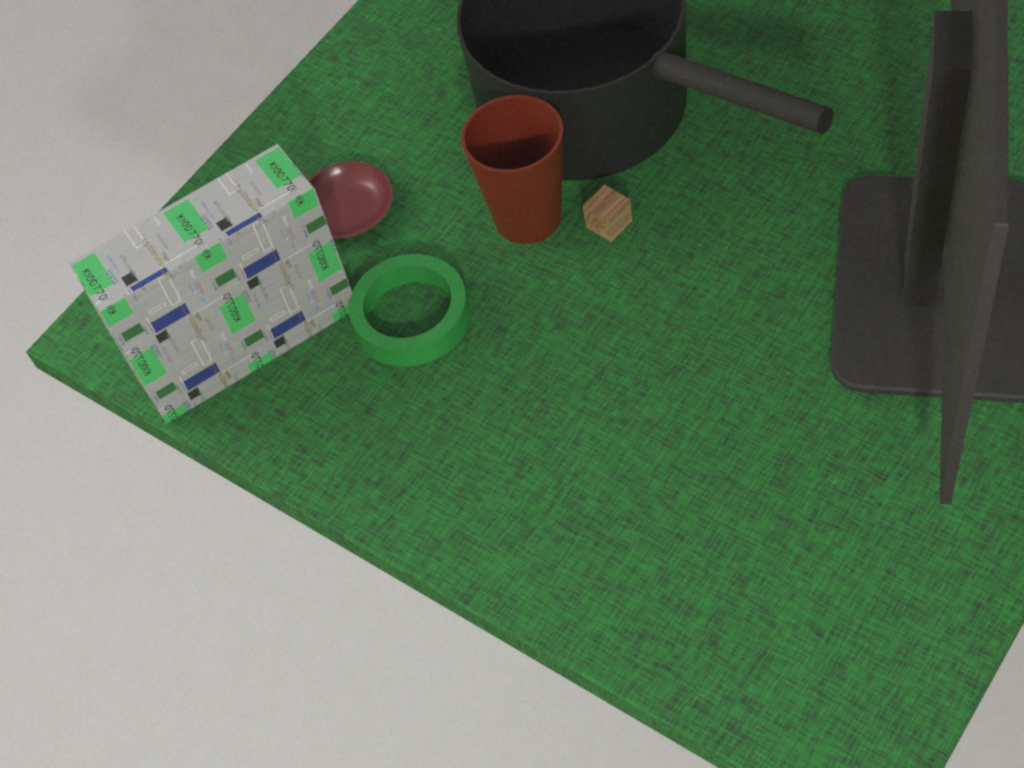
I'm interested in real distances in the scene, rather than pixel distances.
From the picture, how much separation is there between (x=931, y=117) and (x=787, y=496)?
30.6 cm

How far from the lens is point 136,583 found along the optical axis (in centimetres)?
214.2

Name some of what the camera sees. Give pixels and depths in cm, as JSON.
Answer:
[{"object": "cube", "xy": [607, 213], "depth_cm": 134.9}]

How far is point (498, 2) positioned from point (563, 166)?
0.177m

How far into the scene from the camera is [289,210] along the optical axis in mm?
1233

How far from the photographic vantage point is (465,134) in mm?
1313

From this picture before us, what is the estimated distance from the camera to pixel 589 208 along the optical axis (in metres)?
1.355

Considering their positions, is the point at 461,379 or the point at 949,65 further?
the point at 461,379

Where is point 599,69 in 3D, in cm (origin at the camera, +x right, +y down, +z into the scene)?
(8.2, -29.5, 147.8)

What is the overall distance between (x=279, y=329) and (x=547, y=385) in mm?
231

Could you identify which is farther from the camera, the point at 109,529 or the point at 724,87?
the point at 109,529

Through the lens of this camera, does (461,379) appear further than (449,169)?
No

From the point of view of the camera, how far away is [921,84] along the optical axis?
1.421 meters

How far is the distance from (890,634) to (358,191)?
0.621 metres

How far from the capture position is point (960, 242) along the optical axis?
1.067 meters

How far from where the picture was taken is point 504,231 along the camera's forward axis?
137.3cm

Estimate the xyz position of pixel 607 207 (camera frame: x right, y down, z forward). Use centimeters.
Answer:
(8.2, -15.2, 135.3)

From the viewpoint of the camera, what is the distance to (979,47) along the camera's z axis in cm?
101.8
